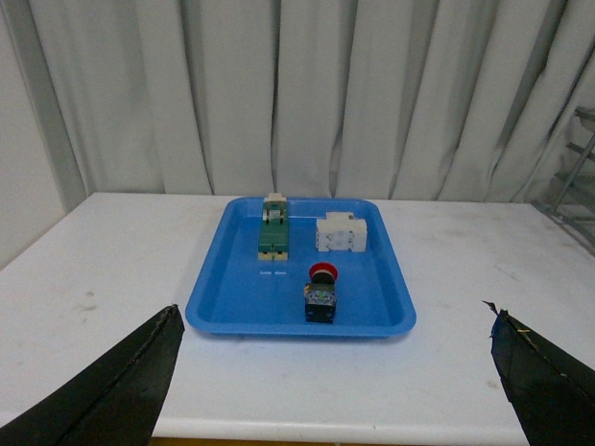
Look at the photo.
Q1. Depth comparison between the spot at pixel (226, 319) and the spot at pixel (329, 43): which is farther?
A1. the spot at pixel (329, 43)

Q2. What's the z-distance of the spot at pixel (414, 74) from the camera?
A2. approx. 63.7 cm

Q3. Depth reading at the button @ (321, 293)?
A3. approx. 45.4 cm

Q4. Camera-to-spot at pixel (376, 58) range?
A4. approx. 61.1 cm

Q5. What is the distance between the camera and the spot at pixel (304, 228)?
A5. approx. 64.9 cm

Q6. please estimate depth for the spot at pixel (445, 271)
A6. approx. 55.8 cm

